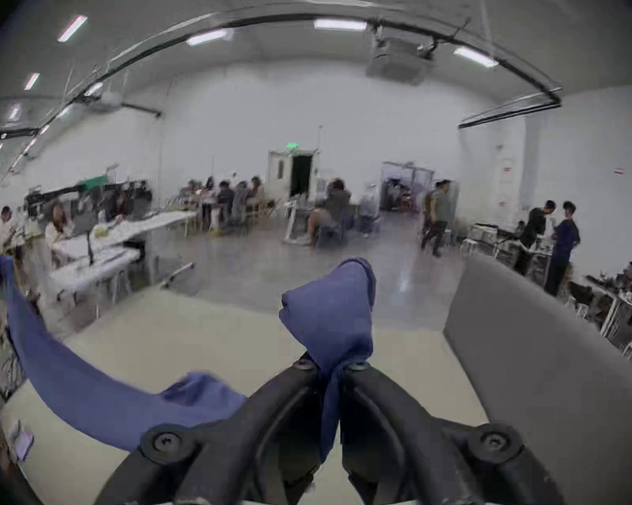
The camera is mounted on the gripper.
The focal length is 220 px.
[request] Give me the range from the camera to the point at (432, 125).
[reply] The point at (432, 125) lies at roughly 224.6in from the camera.
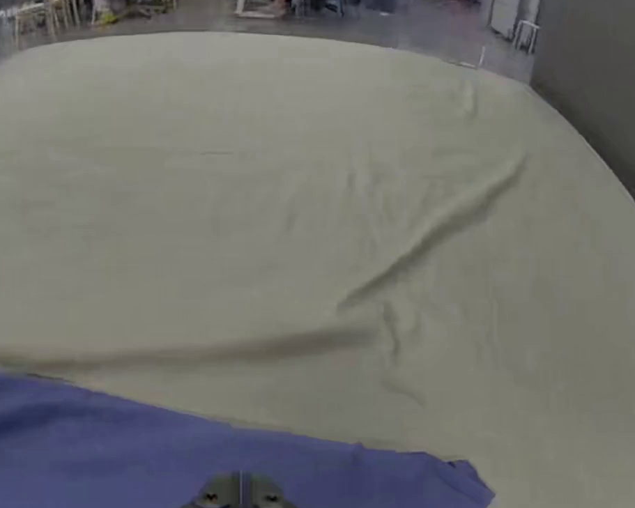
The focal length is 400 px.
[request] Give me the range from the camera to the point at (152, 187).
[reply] The point at (152, 187) lies at roughly 19.2in from the camera.
